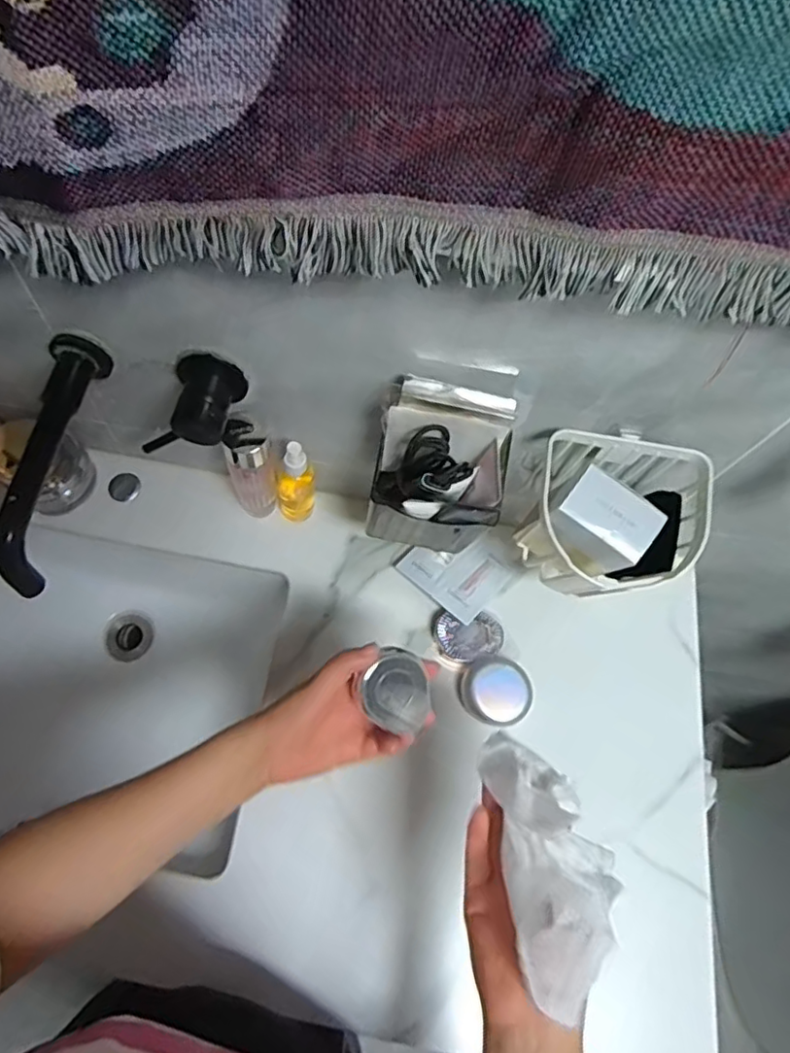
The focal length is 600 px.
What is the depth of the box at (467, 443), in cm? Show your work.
Opposite edges: (457, 384), (430, 550)
Real size ≈ 14.1 cm
Size in the image = √((457 − 430)² + (550 − 384)²) = 168 px
Distance = focal length × real size / size in the image = 600 × 14.1 / 168 = 50.4 cm
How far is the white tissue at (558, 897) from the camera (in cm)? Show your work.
Opposite edges: (505, 734), (570, 1028)
Real size ≈ 18.3 cm
Size in the image = √((570 − 505)² + (1028 − 734)²) = 301 px
Distance = focal length × real size / size in the image = 600 × 18.3 / 301 = 36.5 cm
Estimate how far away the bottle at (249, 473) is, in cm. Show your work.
Opposite edges: (240, 417), (259, 518)
Real size ≈ 10.2 cm
Size in the image = √((259 − 240)² + (518 − 417)²) = 103 px
Distance = focal length × real size / size in the image = 600 × 10.2 / 103 = 59.4 cm
